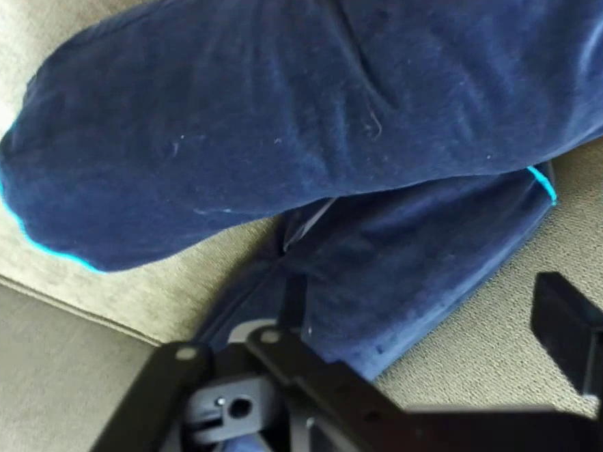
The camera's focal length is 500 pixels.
Q1. Work out how far the spot at pixel (298,291) is from the camera's viewpoint. I need it in centimetres. Roughly is fine. Number only.
A1. 15

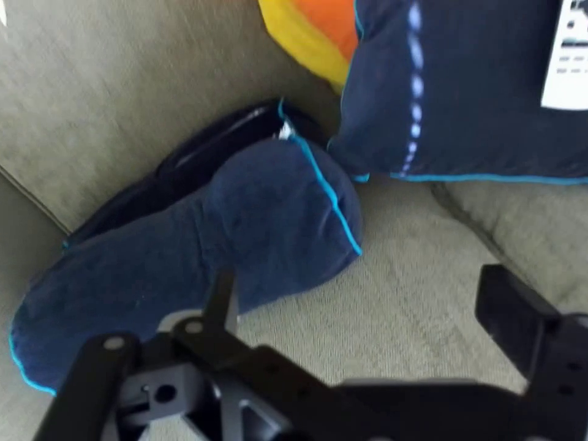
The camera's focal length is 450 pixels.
Q2. Work out how far the small navy-blue cylindrical fabric pillow near (156,263) is from the camera's viewpoint. I need it in centimetres. Roughly is fine. Number only.
A2. 48

